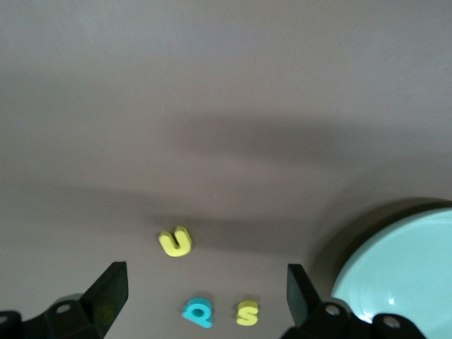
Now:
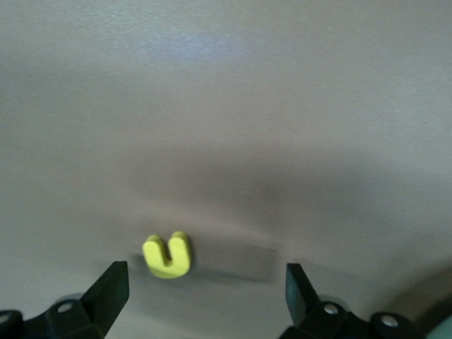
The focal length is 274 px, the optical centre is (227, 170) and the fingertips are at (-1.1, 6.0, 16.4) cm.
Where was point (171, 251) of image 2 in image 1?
[177, 239]
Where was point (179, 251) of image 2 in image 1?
[183, 238]
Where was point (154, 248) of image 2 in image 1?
[165, 239]
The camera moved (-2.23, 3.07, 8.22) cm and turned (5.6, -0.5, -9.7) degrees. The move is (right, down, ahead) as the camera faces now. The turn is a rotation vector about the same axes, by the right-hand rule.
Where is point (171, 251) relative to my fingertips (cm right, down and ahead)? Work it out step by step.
In image 1: (177, 239)
Lens distortion: small
Corrected for the turn = (177, 239) rotated by (-5.6, 0.5, 9.7) degrees = (165, 258)
Shift in y = 258 - 251 = 7 px, too small to triangulate
Depth ≈ 15.0 cm
Right of the camera = (x - centre x) * depth / focal length = (171 - 227) * 15.0 / 274 = -3.1 cm
Down from the camera = (y - centre y) * depth / focal length = (251 - 170) * 15.0 / 274 = 4.4 cm
From the fingertips = (right, down, depth) - fingertips = (-3.1, 4.4, 15.0) - (-1.1, 6.0, 16.4) = (-2.0, -1.6, -1.4) cm
Between the fingers? maybe
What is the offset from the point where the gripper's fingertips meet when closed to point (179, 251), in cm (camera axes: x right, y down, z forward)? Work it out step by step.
In image 1: (183, 238)
Lens distortion: small
Corrected for the turn = (183, 238) rotated by (-5.6, 0.5, 9.7) degrees = (171, 258)
Shift in x = 171 - 179 = -8 px, too small to triangulate
Depth ≈ 14.9 cm
Right of the camera = (x - centre x) * depth / focal length = (179 - 227) * 14.9 / 274 = -2.6 cm
Down from the camera = (y - centre y) * depth / focal length = (251 - 170) * 14.9 / 274 = 4.4 cm
From the fingertips = (right, down, depth) - fingertips = (-2.6, 4.4, 14.9) - (-1.1, 6.0, 16.4) = (-1.5, -1.6, -1.5) cm
Between the fingers? maybe
